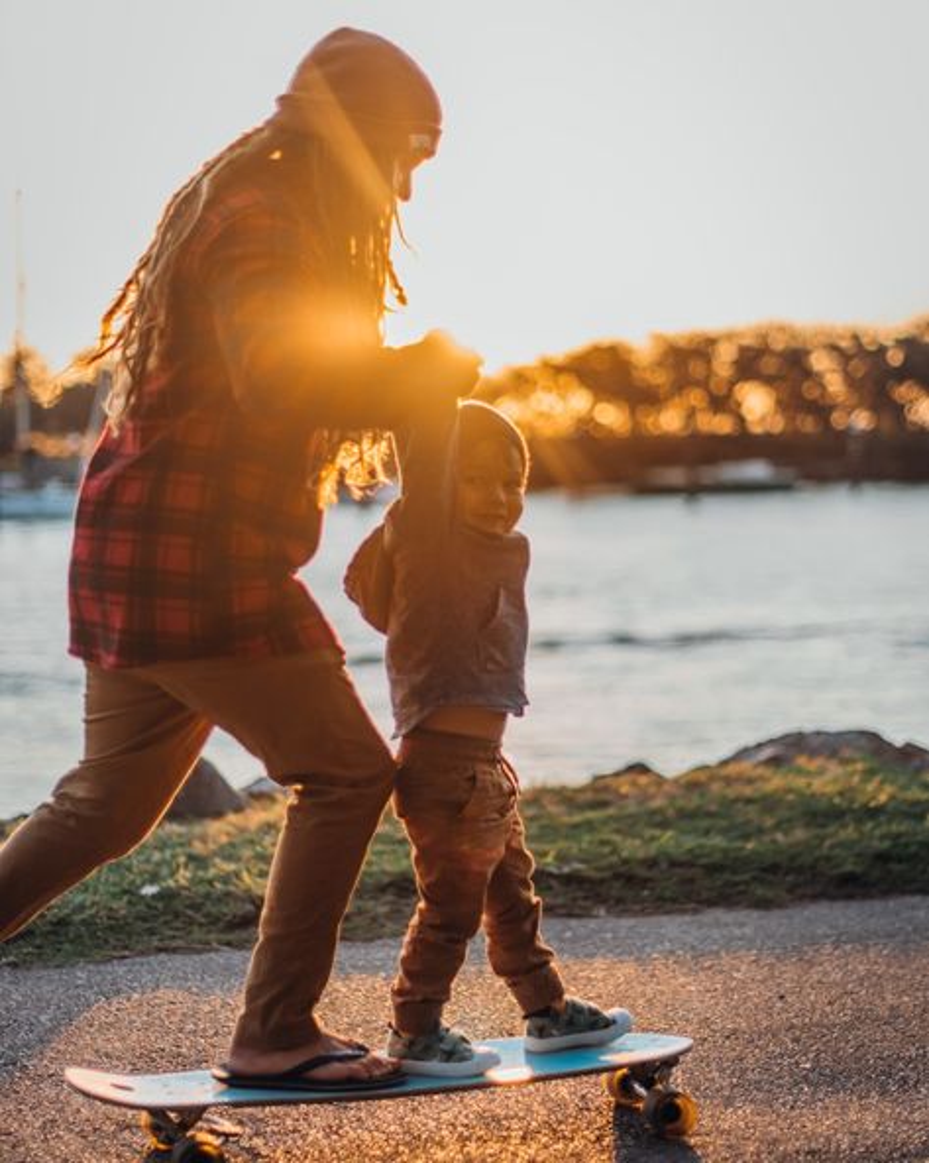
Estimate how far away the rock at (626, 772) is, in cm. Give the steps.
Edge pixels: (592, 778), (661, 775)
Real size: about 36.5 cm
Size in pixels = sqrt((661 - 592)^2 + (778 - 775)^2) = 69 px
Focal length: about 1840 px
Distance from the camera = focal length * real size / size in pixels = 1840 * 36.5 / 69 = 973.3 cm
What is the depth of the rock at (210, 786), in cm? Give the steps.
Edge pixels: (170, 806), (245, 806)
Real size: about 34.4 cm
Size in pixels = 245 - 170 = 75 px
Distance from the camera = focal length * real size / size in pixels = 1840 * 34.4 / 75 = 843.9 cm
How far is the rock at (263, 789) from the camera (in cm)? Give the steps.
Edge pixels: (242, 792), (281, 787)
Real size: about 20.4 cm
Size in pixels = sqrt((281 - 242)^2 + (792 - 787)^2) = 39 px
Distance from the camera = focal length * real size / size in pixels = 1840 * 20.4 / 39 = 962.5 cm
